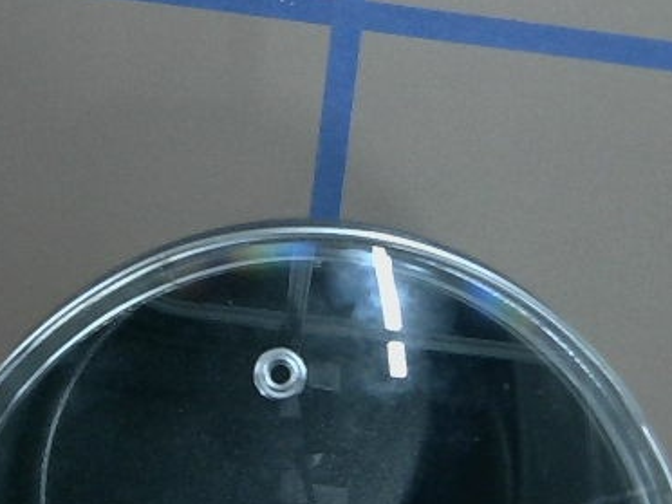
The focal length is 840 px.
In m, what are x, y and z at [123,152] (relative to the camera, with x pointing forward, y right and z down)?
(0.266, -0.069, -0.032)

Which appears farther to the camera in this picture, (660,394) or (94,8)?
(660,394)

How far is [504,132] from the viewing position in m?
0.28

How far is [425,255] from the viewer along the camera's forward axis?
21.9cm

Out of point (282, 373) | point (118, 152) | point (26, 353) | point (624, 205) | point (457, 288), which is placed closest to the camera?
point (26, 353)

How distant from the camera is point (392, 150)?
0.28m

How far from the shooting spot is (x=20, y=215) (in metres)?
0.26

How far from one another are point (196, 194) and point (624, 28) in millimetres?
155

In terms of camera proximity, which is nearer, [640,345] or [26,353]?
[26,353]

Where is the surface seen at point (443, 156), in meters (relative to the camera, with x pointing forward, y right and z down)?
(0.282, 0.035, -0.032)

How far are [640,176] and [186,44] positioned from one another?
6.21 inches

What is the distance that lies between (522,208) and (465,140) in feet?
0.10

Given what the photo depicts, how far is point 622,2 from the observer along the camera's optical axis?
28.9cm

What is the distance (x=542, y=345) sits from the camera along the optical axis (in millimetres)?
224

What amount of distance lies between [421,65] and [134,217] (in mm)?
107

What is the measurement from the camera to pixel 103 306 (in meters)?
0.20

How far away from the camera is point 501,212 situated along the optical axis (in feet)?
0.94

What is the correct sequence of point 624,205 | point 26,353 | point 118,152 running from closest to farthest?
point 26,353 < point 118,152 < point 624,205

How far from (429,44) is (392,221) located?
6.0cm

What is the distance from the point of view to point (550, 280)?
28.9 centimetres

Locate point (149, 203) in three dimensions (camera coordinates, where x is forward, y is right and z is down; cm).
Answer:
(26.7, -6.1, -1.6)

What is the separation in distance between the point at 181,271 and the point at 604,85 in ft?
0.54

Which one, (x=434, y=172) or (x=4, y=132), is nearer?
(x=4, y=132)
